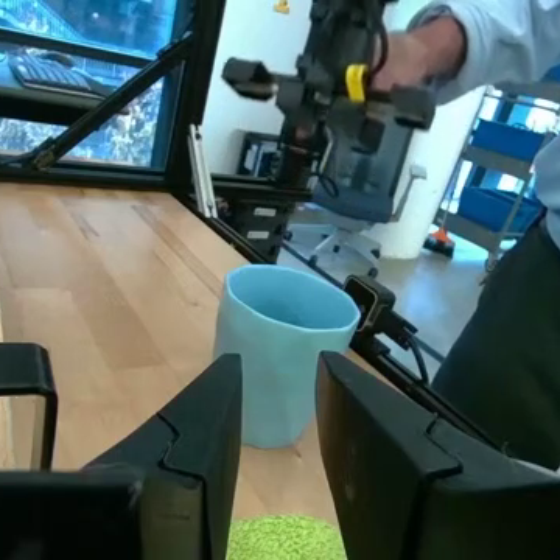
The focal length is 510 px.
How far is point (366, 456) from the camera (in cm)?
7.5
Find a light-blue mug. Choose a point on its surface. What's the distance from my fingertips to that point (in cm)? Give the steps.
Where the fingertips would meet: pixel (278, 373), depth ≈ 11.0 cm
Light-blue mug: pixel (287, 336), depth ≈ 29.0 cm
Ahead = object depth − fingertip depth = 29.0 − 11.0 = 18.0 cm
Right of the fingertips ≈ 2.2 cm
Down from the fingertips ≈ 1.1 cm
Total distance = √(ahead² + right² + down²) = √(18.0² + 2.2² + 1.1²) = 18.2 cm
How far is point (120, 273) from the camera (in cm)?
51.1
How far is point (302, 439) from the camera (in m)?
0.346
